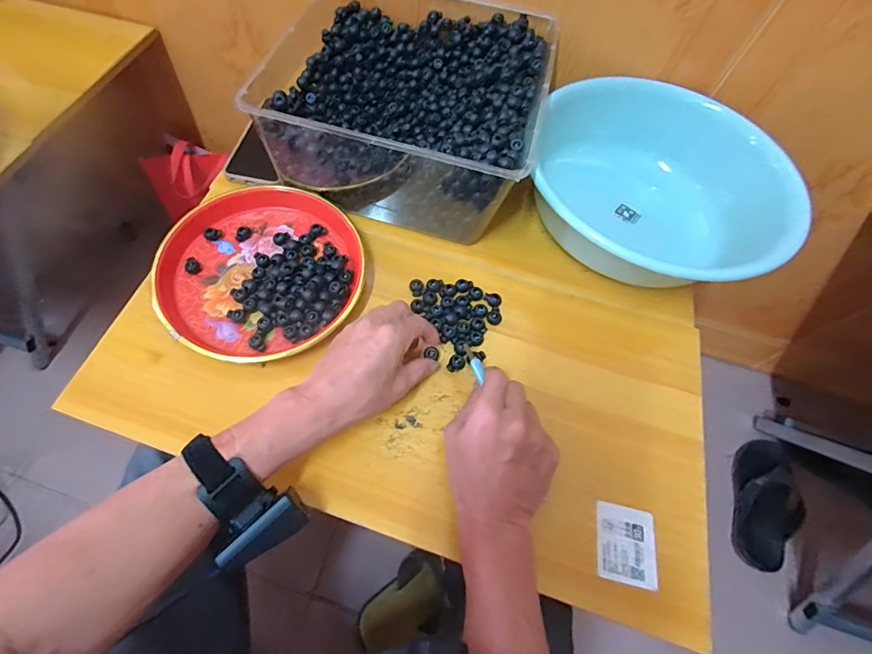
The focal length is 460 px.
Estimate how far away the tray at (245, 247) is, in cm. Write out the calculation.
Edges: (149, 275), (365, 275)
Physical size ≈ 24.2 cm
Size in pixels = 365 - 149 = 216 px
Depth = focal length · physical size / size in pixels = 460 · 24.2 / 216 = 51.5 cm
